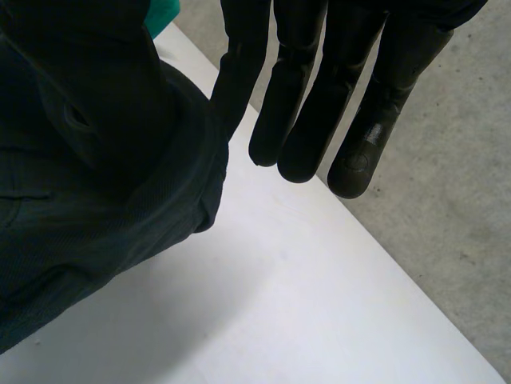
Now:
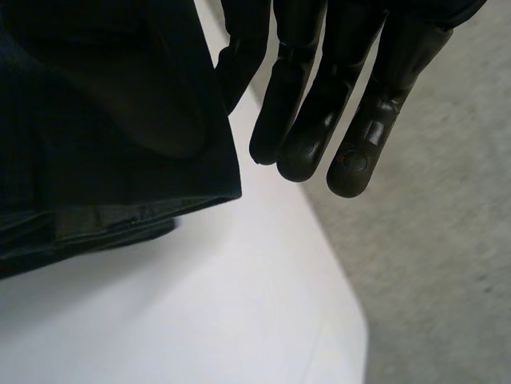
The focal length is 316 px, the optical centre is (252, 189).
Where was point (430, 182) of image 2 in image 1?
out of view
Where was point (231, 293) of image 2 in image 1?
out of view
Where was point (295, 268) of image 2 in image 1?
[429, 349]
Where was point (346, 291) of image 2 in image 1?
[478, 358]
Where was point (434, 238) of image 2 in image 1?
out of view
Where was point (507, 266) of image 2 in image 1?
out of view
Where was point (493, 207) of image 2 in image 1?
out of view
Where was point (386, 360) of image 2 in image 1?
out of view
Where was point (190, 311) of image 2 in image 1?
out of view
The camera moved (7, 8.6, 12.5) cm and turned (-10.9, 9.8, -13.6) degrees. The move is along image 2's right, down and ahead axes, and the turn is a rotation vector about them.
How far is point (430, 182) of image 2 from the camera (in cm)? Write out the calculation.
In image 1: out of view, so can't triangulate
Estimated depth ~ 51.7 cm
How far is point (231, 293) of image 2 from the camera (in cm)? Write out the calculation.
In image 1: out of view, so can't triangulate
Estimated depth ~ 28.8 cm
